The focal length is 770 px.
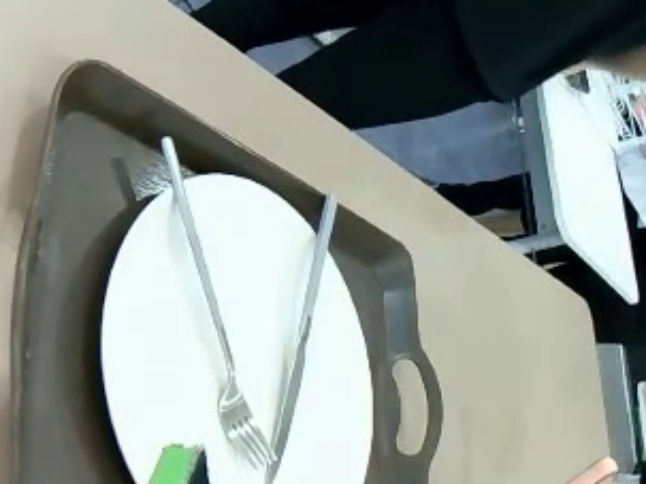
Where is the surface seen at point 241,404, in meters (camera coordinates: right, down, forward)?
(-0.051, 0.100, 0.473)

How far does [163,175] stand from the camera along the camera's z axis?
0.486m

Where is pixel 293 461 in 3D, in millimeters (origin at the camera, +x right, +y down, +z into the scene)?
(-22, 146, 504)

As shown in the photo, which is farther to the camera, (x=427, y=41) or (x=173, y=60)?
(x=427, y=41)

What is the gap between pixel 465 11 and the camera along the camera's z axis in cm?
100.3

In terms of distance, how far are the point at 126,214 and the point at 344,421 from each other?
8.72 inches

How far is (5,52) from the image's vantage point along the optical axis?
0.405 m

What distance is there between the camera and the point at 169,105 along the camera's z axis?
0.462 m

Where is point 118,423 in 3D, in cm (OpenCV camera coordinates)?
(-10.7, 9.3, 38.5)

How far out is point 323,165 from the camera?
65.8cm

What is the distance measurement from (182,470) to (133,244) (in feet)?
1.002

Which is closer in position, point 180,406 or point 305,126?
point 180,406

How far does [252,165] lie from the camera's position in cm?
52.6

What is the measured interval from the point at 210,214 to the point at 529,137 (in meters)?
1.031

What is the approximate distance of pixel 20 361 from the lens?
0.359 metres

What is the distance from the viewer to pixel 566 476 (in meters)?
0.984

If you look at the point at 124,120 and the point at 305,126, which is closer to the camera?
the point at 124,120

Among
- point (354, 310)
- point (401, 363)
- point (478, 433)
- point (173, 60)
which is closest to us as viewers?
point (173, 60)

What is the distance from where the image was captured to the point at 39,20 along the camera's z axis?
16.88 inches

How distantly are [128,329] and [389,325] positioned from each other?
0.305 meters

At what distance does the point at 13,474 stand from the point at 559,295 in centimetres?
94.2

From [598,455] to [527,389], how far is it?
29.6cm

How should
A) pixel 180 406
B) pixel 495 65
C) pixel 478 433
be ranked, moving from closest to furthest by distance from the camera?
pixel 180 406, pixel 478 433, pixel 495 65
